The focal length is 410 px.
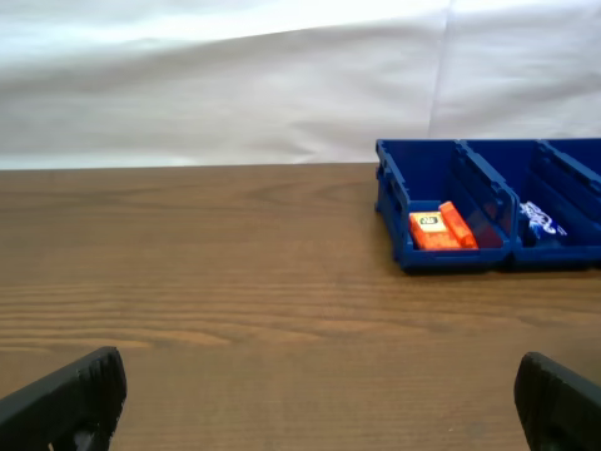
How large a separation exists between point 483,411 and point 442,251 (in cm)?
14.1

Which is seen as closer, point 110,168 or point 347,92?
point 347,92

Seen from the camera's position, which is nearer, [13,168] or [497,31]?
[497,31]

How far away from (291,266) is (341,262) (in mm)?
51

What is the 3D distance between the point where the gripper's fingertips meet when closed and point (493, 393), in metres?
0.238

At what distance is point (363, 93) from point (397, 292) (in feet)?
1.017

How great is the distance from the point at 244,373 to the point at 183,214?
25.5cm

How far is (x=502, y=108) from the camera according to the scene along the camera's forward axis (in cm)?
57.0

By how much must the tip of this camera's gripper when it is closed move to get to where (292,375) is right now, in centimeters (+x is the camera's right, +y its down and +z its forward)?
(-0.9, 7.3, 19.8)

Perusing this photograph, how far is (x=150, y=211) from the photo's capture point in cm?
50.8

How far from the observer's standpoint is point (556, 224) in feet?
1.366

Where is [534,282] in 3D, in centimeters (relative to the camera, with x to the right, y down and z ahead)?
(22.1, 5.4, 37.6)

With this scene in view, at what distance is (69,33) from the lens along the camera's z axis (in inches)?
21.39

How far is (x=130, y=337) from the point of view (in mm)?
330

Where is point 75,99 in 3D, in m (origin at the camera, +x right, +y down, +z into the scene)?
(-0.320, -0.179, 0.584)

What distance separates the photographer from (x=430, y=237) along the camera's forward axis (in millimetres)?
388

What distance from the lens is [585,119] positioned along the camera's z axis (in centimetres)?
58.2

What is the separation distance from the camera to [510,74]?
21.48 inches

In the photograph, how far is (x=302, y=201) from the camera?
525 mm

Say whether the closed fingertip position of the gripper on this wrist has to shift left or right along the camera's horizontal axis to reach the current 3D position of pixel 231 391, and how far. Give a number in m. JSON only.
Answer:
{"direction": "left", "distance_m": 0.051}

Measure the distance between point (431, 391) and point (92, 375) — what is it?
25.0 centimetres

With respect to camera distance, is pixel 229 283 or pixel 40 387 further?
pixel 229 283

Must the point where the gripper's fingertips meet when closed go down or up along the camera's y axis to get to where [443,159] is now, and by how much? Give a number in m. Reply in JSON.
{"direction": "up", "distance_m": 0.114}

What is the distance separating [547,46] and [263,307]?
1.659 ft

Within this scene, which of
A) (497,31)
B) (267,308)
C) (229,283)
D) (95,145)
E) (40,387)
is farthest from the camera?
(95,145)

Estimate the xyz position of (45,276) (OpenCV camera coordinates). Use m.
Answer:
(-0.248, 0.049, 0.399)

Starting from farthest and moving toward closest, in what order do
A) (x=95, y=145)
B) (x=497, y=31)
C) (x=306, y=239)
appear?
(x=95, y=145), (x=497, y=31), (x=306, y=239)
